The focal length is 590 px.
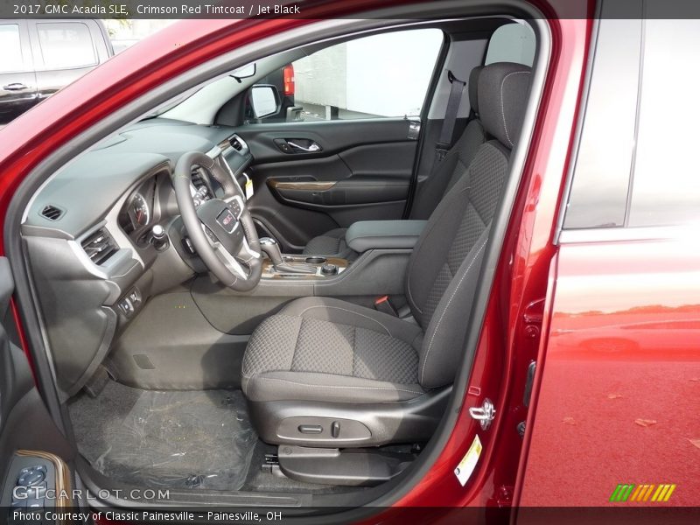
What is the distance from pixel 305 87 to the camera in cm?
366

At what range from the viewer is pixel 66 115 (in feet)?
3.86

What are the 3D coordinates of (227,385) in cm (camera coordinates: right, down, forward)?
(-48, 48, 232)

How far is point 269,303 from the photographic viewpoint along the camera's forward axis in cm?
221

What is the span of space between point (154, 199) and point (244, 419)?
0.86 meters

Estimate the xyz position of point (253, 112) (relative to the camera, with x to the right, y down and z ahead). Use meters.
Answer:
(-0.58, -0.90, 3.53)

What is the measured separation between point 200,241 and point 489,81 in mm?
954

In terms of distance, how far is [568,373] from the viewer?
3.48 feet

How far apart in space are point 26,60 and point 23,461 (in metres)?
6.31

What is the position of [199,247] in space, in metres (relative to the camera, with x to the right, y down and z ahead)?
(-0.45, -0.05, 1.77)

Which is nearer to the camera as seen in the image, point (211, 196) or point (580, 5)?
point (580, 5)

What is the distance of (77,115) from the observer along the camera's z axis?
1.18 metres

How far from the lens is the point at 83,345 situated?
165 cm

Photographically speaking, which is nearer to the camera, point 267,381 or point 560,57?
point 560,57

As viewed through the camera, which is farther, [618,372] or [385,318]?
[385,318]

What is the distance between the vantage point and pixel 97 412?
7.30ft

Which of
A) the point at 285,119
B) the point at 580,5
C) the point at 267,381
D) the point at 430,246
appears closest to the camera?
the point at 580,5

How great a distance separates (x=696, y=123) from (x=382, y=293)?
1413 millimetres

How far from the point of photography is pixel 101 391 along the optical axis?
2307mm

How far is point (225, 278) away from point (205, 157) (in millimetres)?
476

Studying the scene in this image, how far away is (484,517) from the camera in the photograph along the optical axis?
133cm

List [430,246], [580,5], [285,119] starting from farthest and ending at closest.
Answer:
[285,119] → [430,246] → [580,5]

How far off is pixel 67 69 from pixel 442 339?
6.18 m
